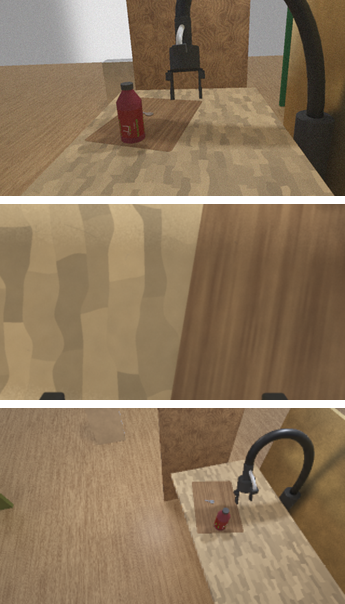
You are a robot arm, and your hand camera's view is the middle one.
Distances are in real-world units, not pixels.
What's the as-the-crow-flies distance from pixel x=146, y=310 to pixel x=94, y=307? Round it.
=> About 3 cm.
Where along the depth axis is pixel x=94, y=307, counting from the camera? Round it.
=> About 20 cm.
depth of pixel x=107, y=350
Round it.
=> About 20 cm.
Find the distance between pixel x=100, y=259 and the camera. Round it.
=> About 21 cm.
